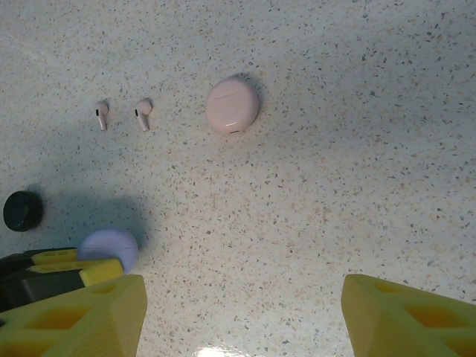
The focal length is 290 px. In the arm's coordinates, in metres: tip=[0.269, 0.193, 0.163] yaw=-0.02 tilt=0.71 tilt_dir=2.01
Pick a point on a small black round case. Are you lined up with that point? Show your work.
Small black round case: at (22, 210)
Where the gripper would land if lowered vertically: (311, 253)
Gap right in the picture ≈ -0.325 m
Gap up in the picture ≈ 0.043 m
Picture right, in the arm's axes = (cos(yaw), sin(yaw)) = (cos(-0.02), sin(-0.02)) = (1.000, -0.020)
Picture up, in the arm's axes = (-sin(yaw), cos(yaw)) = (0.020, 1.000)
Move = gap right · picture right + gap up · picture up = -0.325 · (1.000, -0.020) + 0.043 · (0.020, 1.000) = (-0.324, 0.049) m
New position = tip + move = (0.269, 0.193) + (-0.324, 0.049) = (-0.055, 0.242) m
Distance to move = √((-0.324)² + 0.049²) = 0.328 m
Lined up (within 0.02 m)? 0.328 ≥ 0.02, so no
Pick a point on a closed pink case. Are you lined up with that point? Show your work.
Closed pink case: at (232, 104)
Where the gripper would land if lowered vertically: (311, 253)
Gap right in the picture ≈ -0.057 m
Gap up in the picture ≈ 0.126 m
Picture right, in the arm's axes = (cos(yaw), sin(yaw)) = (cos(-0.02), sin(-0.02)) = (1.000, -0.020)
Picture up, in the arm's axes = (-sin(yaw), cos(yaw)) = (0.020, 1.000)
Move = gap right · picture right + gap up · picture up = -0.057 · (1.000, -0.020) + 0.126 · (0.020, 1.000) = (-0.054, 0.127) m
New position = tip + move = (0.269, 0.193) + (-0.054, 0.127) = (0.215, 0.320) m
Distance to move = √((-0.054)² + 0.127²) = 0.138 m
Lined up (within 0.02 m)? 0.138 ≥ 0.02, so no
